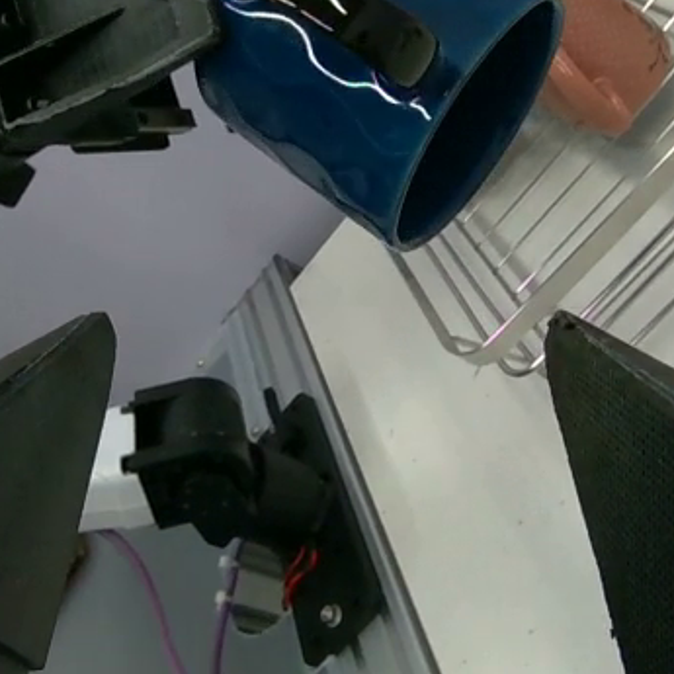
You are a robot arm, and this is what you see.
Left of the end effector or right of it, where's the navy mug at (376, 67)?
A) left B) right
B) right
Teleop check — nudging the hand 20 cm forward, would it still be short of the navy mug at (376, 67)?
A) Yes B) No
B) No
